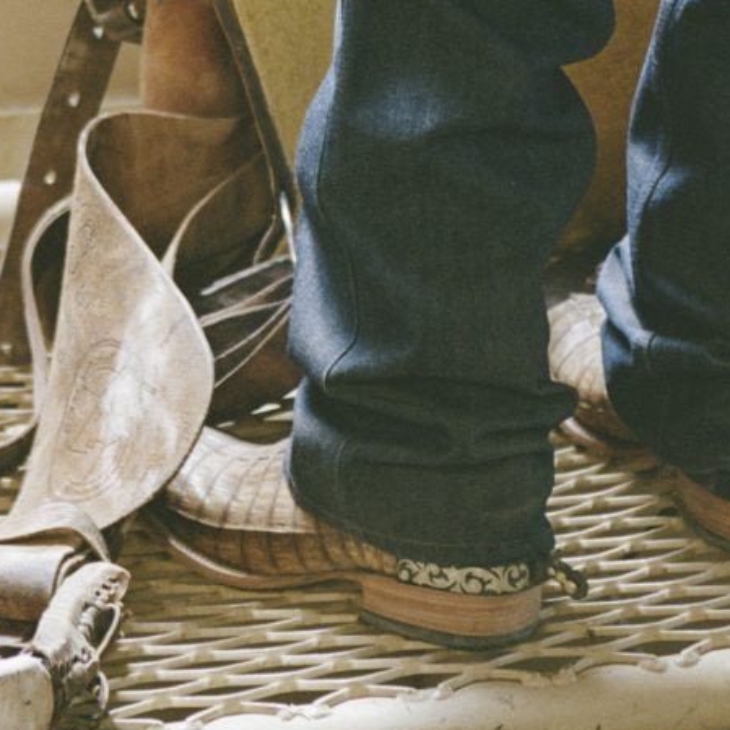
How far into the scene is the leather billet strap at (99, 51), counting from the camera, in m? 1.45 metres
Depth reading at the boot heel at (451, 612), in m? 1.22 metres
From where this photo was taken, how far away is the spot at pixel (603, 576), in m? 1.29 metres
